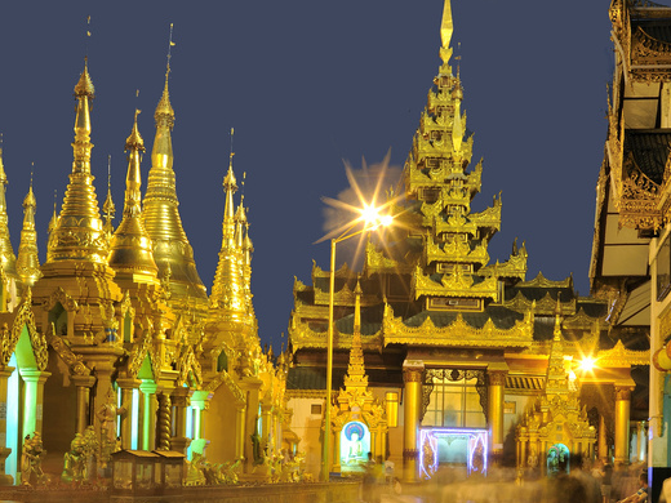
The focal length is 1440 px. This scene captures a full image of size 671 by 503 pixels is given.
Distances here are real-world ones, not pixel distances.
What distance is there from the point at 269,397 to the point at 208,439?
749cm

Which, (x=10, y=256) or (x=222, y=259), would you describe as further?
(x=222, y=259)

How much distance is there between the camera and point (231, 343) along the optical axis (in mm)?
41809

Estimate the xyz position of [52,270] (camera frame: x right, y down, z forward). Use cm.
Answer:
(-575, 38, 2920)

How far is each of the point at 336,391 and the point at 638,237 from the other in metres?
36.2

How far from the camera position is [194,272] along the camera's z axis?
146ft

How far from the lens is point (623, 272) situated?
29392 mm

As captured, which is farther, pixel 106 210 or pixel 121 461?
pixel 106 210

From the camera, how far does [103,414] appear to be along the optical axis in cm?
2712

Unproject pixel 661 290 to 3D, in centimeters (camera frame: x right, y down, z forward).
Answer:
(549, 66, 2424)

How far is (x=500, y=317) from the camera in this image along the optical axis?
63331 millimetres

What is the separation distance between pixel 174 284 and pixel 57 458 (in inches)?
581

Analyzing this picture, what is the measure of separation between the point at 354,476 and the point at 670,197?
120 ft

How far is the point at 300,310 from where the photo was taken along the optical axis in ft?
220

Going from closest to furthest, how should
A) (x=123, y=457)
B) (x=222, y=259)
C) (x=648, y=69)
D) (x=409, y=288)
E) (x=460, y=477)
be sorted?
1. (x=460, y=477)
2. (x=648, y=69)
3. (x=123, y=457)
4. (x=222, y=259)
5. (x=409, y=288)

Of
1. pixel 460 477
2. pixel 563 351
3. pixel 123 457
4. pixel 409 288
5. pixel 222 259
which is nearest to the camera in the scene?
pixel 460 477

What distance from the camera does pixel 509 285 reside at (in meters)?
73.7

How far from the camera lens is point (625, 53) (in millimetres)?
20586

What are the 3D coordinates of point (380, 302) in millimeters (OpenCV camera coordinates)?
(2138, 2447, 69098)

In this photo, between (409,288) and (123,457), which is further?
(409,288)

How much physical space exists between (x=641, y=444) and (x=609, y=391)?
3.03 m

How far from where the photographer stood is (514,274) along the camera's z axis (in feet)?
238

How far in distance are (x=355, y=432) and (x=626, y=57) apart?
126 feet
